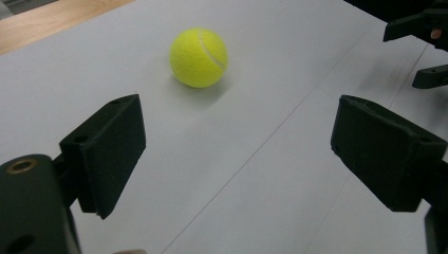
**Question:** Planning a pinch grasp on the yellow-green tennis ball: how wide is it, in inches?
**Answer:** 2.4

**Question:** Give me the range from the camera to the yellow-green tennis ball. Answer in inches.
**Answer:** 9.2

